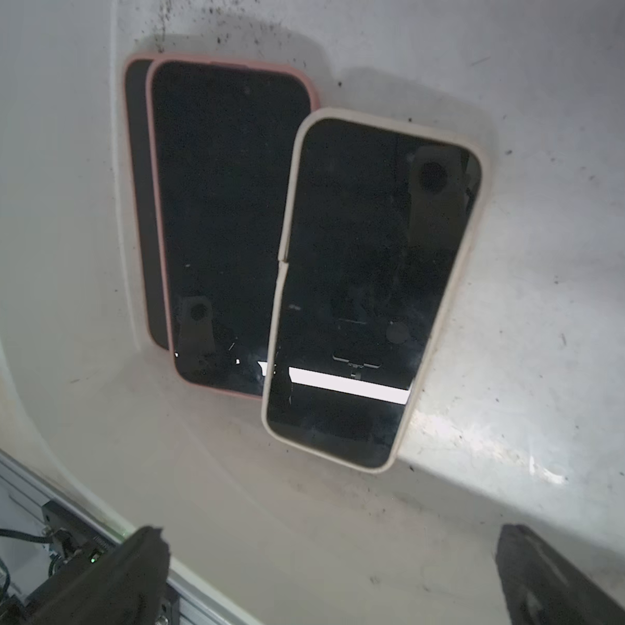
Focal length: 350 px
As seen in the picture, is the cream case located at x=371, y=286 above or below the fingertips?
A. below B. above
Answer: B. above
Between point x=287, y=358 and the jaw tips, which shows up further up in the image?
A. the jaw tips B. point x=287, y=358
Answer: B. point x=287, y=358
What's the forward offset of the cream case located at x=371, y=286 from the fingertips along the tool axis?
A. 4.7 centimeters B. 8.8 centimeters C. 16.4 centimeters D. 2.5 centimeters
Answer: B. 8.8 centimeters
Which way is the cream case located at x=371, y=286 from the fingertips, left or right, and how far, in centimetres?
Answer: right: 1.5 centimeters
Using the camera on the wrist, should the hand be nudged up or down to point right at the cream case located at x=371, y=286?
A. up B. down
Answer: A. up
